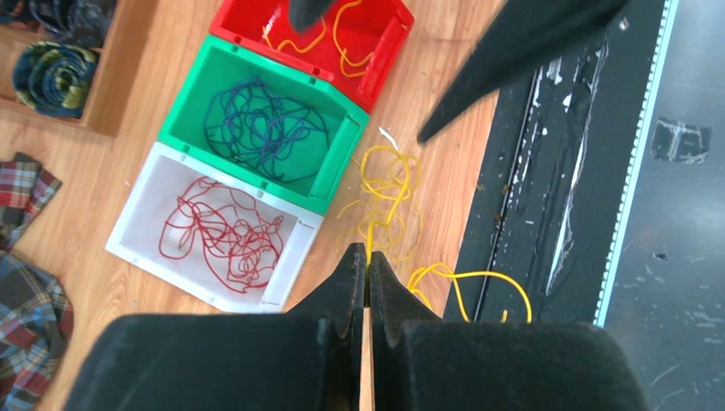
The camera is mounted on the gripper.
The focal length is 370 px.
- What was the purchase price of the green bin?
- The photo cannot show that.
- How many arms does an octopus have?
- An octopus has eight arms.
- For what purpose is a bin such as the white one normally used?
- It is normally used to store and sort small items.
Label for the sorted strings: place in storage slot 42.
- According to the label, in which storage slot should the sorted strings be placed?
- The sorted strings should be placed in storage slot 42.
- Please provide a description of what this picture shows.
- A black gripper holds a yellow string above a wooden surface, beside red, green and white bins containing strings, with checked fabric at the left.
- Give me the depth of the green bin at x=333, y=167.
- 39.3 centimetres
